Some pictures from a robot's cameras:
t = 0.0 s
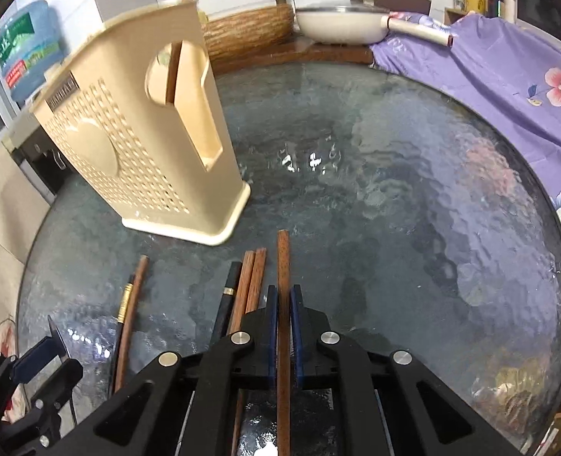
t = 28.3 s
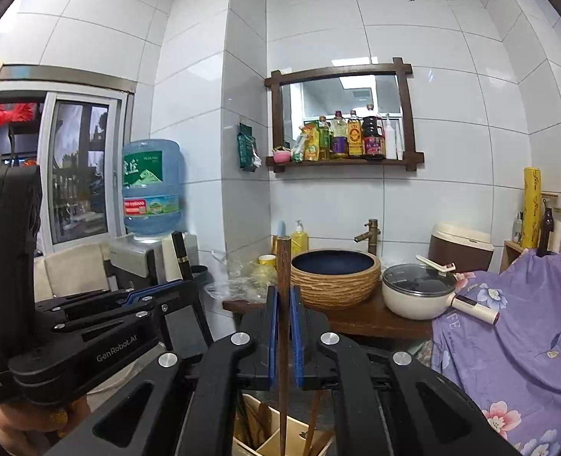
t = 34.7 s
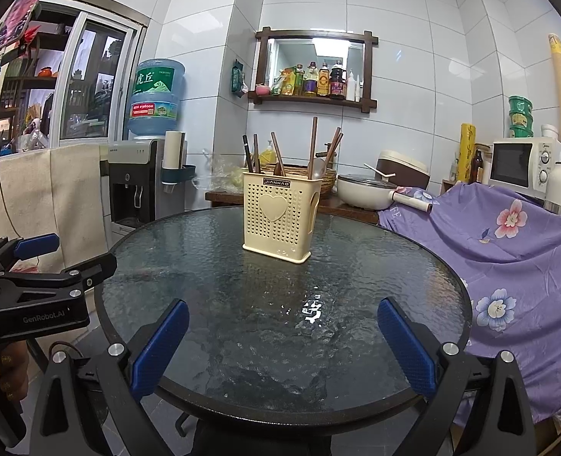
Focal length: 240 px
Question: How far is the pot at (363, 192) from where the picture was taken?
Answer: 36.7 in

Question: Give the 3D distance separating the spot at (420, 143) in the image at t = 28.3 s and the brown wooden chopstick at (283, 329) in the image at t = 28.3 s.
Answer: 44.0 in

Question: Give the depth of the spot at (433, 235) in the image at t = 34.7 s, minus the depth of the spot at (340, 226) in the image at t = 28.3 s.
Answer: -14.3 in

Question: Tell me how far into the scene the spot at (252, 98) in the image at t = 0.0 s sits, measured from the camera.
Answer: 12.8 in

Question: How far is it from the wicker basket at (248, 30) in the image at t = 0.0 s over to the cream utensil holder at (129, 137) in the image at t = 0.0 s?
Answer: 24.7 in

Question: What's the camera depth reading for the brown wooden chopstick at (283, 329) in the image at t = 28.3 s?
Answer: 4.7 in

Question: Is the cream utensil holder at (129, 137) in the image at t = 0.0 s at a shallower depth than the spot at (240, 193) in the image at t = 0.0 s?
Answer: yes

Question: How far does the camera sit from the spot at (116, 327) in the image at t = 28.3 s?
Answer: 3.0 in

